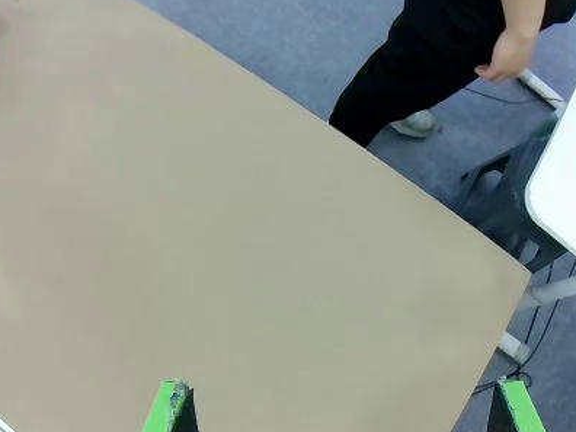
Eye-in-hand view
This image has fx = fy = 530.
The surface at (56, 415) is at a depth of 595 millimetres.
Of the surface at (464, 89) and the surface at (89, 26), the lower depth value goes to the surface at (89, 26).
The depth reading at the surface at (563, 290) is 1098 millimetres.
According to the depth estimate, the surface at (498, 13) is 775 millimetres from the camera.
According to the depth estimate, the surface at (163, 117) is 730 millimetres from the camera.
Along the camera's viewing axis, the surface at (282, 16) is 1847 millimetres out.
